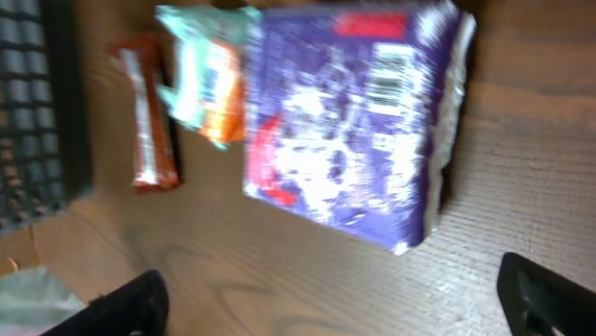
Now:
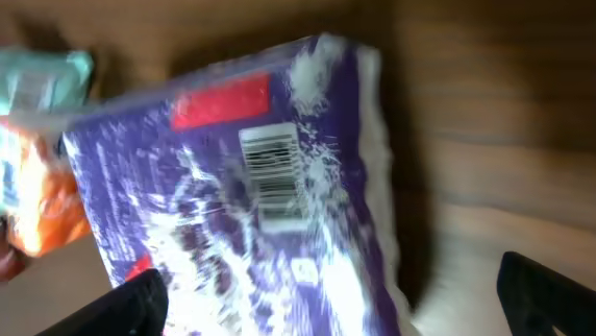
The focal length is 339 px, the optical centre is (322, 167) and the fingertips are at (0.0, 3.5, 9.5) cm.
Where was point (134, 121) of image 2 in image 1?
[304, 23]
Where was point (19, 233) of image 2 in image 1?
[209, 121]
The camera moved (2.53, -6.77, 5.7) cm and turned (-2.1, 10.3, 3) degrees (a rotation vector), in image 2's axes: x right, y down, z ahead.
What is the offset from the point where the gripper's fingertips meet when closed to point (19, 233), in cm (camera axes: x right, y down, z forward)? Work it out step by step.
Same point in image 1: (209, 121)
Lens distortion: small
Without the rotation = (209, 121) rotated by (2.1, -10.3, -3) degrees = (132, 112)
Shift in y = 112 − 233 = -121 px
Pixels from centre = 112 − 167 = -55 px
Depth = (focal length × move down − pixels from centre × move ahead) / shift = (339 × (-6.77) − (-55) × 5.7) / (-121) = (-2295.03 − (-313.5)) / (-121) = -1981.53 / (-121) = 16.4 cm
Right of the camera = (x − centre x) × depth / focal length = (19 − 322) × 16.4 / 339 = -14.7 cm
Down from the camera = (y − centre y) × depth / focal length = (233 − 167) × 16.4 / 339 = 3.2 cm
From the fingertips = (right, down, depth) − fingertips = (-14.7, 3.2, 16.4) − (0.0, 3.5, 9.5) = (-14.7, -0.3, 6.9) cm
Is that point where the fingertips would close? no
